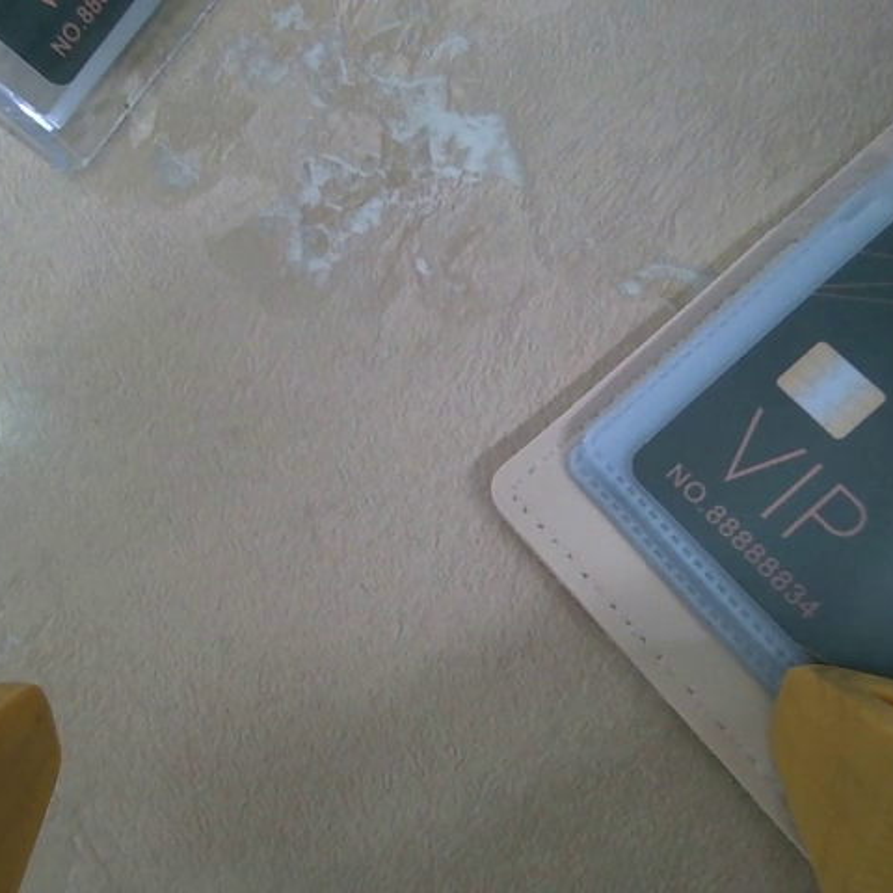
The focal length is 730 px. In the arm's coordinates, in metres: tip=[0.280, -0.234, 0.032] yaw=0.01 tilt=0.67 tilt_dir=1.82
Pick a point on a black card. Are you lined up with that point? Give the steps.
Black card: at (830, 469)
Where the gripper would land, going straight down: (425, 688)
Offset right in the picture ≈ 0.056 m
Offset up in the picture ≈ 0.030 m
Picture right, in the arm's axes = (cos(yaw), sin(yaw)) = (cos(0.01), sin(0.01)) = (1.000, 0.010)
Picture up, in the arm's axes = (-sin(yaw), cos(yaw)) = (-0.010, 1.000)
Move = offset right × picture right + offset up × picture up = 0.056 × (1.000, 0.010) + 0.030 × (-0.010, 1.000) = (0.056, 0.031) m
New position = tip + move = (0.280, -0.234) + (0.056, 0.031) = (0.336, -0.203) m
Length of the move = √(0.056² + 0.031²) = 0.064 m
Lined up (within 0.02 m)? 0.064 ≥ 0.02, so no
